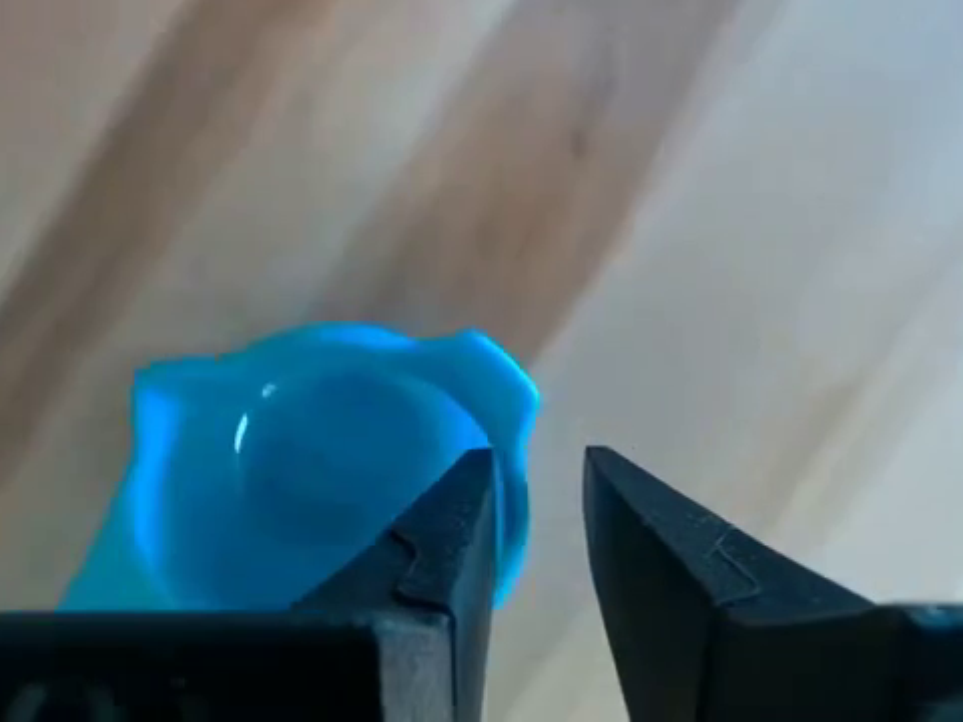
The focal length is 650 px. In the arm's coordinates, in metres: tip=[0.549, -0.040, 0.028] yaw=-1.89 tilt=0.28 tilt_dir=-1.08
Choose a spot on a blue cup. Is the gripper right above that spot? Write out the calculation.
Blue cup: pixel (299, 432)
Going straight down, the gripper lands at: (508, 431)
Error right in the picture ≈ -0.041 m
Error up in the picture ≈ 0.003 m
Picture right, in the arm's axes = (cos(yaw), sin(yaw)) = (cos(-1.89), sin(-1.89)) = (-0.314, -0.949)
Picture up, in the arm's axes = (-sin(yaw), cos(yaw)) = (0.949, -0.314)
Move = error right · picture right + error up · picture up = -0.041 · (-0.314, -0.949) + 0.003 · (0.949, -0.314) = (0.016, 0.038) m
New position = tip + move = (0.549, -0.040) + (0.016, 0.038) = (0.565, -0.002) m
Length of the move = √(0.016² + 0.038²) = 0.041 m
Lined up (within 0.02 m)? 0.041 ≥ 0.02, so no
